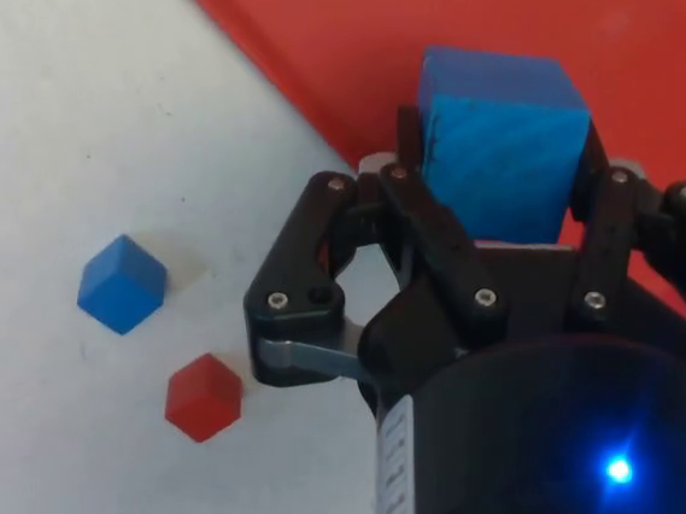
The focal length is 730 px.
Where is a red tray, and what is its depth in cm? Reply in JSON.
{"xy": [675, 44], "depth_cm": 33.7}
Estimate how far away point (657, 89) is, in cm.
35.0
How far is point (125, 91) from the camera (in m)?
0.320
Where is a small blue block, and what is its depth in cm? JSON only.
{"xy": [122, 286], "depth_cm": 33.4}
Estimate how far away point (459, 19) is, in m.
0.317
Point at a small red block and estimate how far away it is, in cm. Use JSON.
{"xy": [201, 396], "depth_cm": 37.3}
